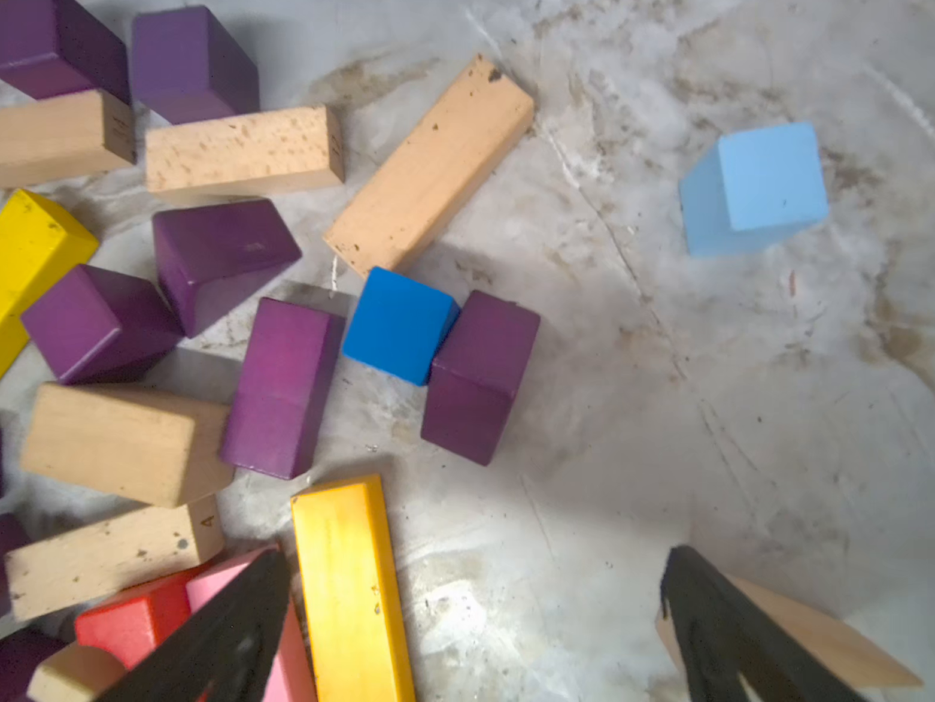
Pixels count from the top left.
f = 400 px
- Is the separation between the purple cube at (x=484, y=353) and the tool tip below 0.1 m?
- yes
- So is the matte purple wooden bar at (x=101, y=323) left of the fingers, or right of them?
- left
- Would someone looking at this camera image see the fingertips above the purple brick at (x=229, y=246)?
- no
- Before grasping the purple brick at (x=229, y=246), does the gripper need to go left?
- yes
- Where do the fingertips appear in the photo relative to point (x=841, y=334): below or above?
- below
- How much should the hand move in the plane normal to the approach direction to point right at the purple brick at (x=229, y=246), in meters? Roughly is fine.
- left: 0.10 m, up: 0.05 m
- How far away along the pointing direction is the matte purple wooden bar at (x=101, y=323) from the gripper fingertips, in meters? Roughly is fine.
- 0.07 m
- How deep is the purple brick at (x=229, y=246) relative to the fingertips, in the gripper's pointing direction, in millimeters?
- 88 mm
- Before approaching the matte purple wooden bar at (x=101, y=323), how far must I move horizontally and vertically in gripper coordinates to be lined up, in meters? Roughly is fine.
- left: 0.13 m, up: 0.03 m
